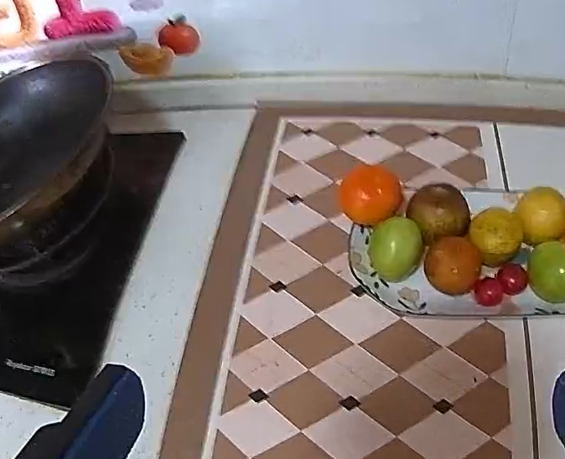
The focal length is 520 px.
Q: I need the actual distance from point (x=361, y=288) to point (x=440, y=424), not the on-screen one. [mm] Leave out the unit.
A: 161
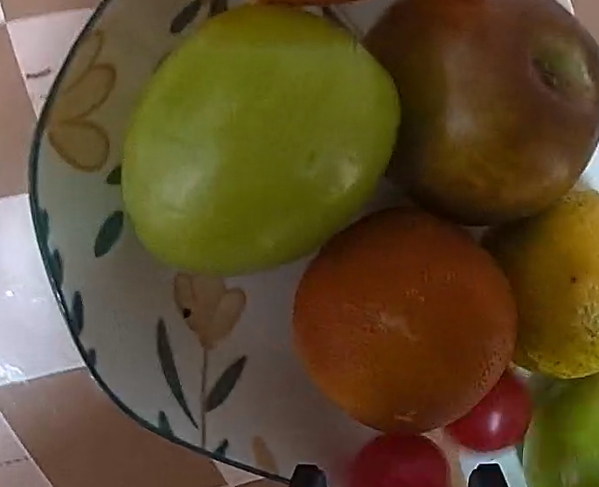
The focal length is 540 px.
Q: I need the actual distance from point (x=346, y=64) to point (x=294, y=196), not the on-screen one. [mm] Leave out the unit.
A: 26
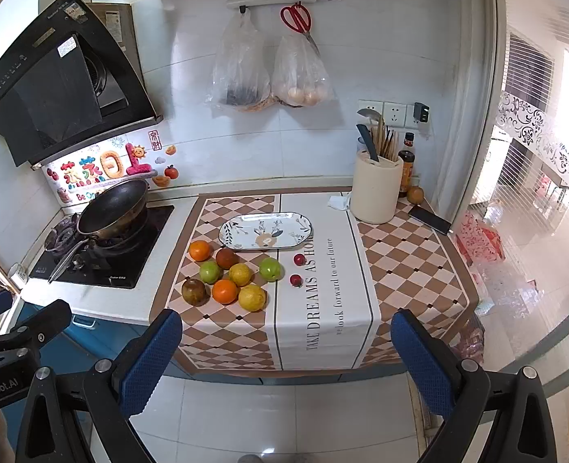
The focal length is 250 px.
Q: I need the actual distance from point (x=381, y=172) to point (x=346, y=183), not the on-screen one. [mm] Leave out the unit.
A: 288
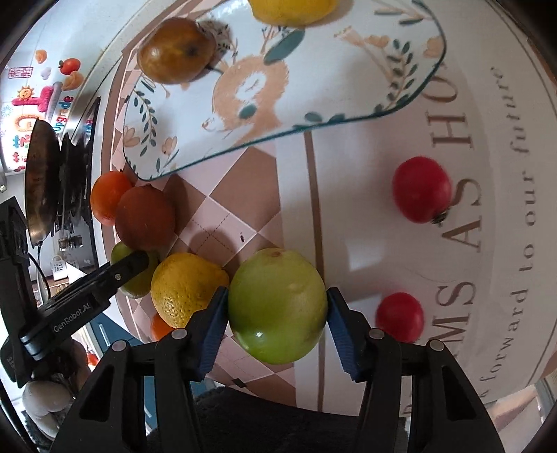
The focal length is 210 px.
Q: I need the actual distance from point (x=247, y=340) to point (x=162, y=154), not the on-screen one. [mm] Leave out the unit.
A: 164
